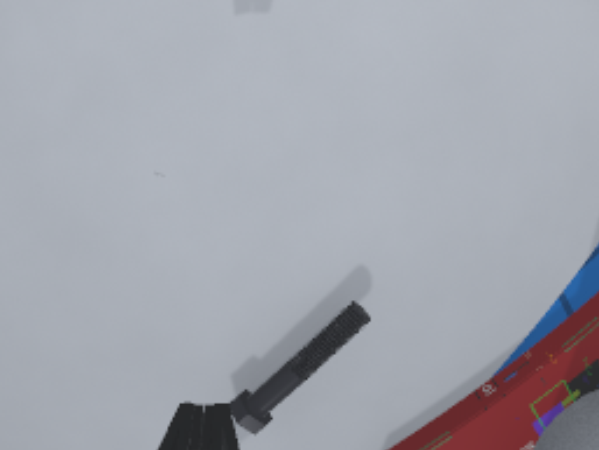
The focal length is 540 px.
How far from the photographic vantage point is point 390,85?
0.560 ft

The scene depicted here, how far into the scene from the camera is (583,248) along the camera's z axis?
0.668 feet

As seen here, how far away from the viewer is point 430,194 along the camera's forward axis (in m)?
0.186

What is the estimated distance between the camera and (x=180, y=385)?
19.7 centimetres

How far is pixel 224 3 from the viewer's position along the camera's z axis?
0.155m

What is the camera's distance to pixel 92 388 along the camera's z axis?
19.3cm

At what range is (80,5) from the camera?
0.148m

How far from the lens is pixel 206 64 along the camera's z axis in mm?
160
